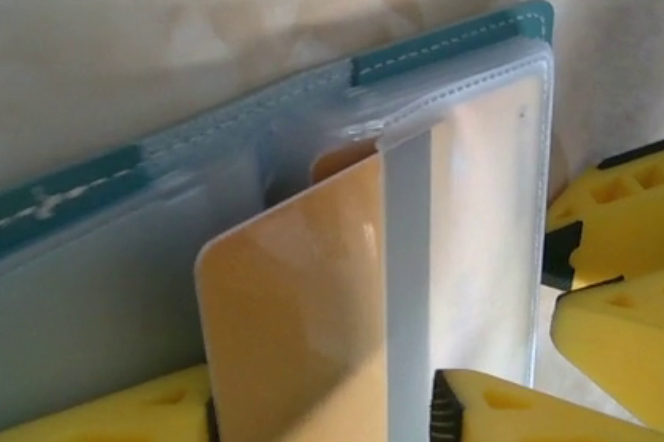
Need the left-right offset of the orange credit card at [295, 388] wrt the fingertips. (in mm)
It comes to 6 mm left.

If I want the jaws centered on the orange credit card at [295, 388] vertically in the wrist view, how far up or down do I go? (in mm)
Offset is 7 mm up.

The orange credit card at [295, 388] is how far from the camera? (in mm)
Estimated at 86 mm.

